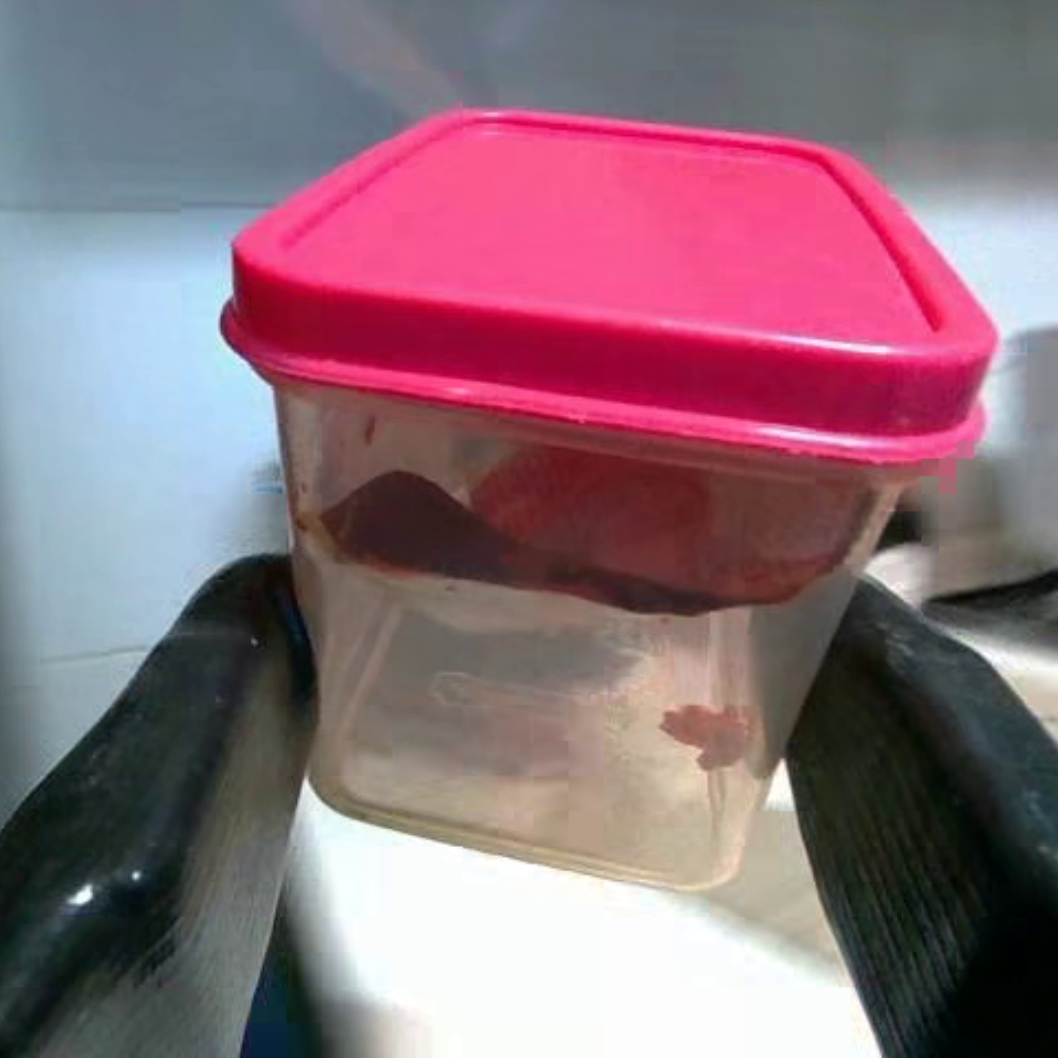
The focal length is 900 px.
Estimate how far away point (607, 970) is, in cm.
26.2
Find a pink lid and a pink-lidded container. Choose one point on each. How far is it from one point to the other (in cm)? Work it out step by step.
Pink lid: pixel (730, 287), depth ≈ 6.9 cm
Pink-lidded container: pixel (618, 380), depth ≈ 6.3 cm
Difference in the image plane ≈ 1.3 cm
Depth difference = 6.9 - 6.3 = 0.6 cm
Straight-line distance = sqrt(difference in the image plane^2 + depth difference^2) = sqrt(1.3^2 + 0.6^2) = 1.4 cm
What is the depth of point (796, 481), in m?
0.065
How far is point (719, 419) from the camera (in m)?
0.062
